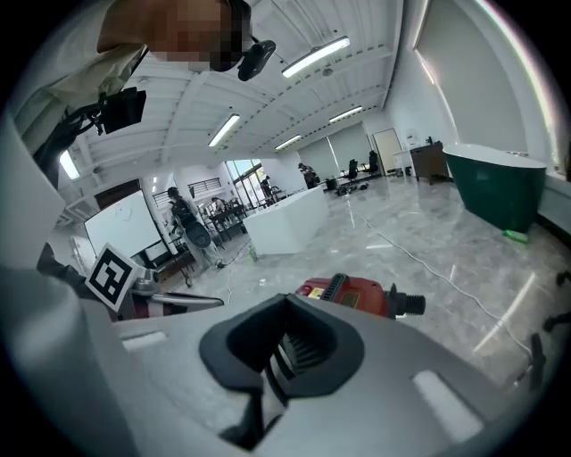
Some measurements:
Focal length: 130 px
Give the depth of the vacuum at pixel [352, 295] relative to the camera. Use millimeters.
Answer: About 276 mm from the camera.
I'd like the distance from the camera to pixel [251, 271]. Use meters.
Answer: 1.534 m from the camera.
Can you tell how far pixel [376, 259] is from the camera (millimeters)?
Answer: It's about 923 mm away.
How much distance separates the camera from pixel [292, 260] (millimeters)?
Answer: The depth is 1450 mm.
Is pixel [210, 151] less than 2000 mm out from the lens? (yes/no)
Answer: No.
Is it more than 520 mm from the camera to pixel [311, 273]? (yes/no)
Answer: Yes.
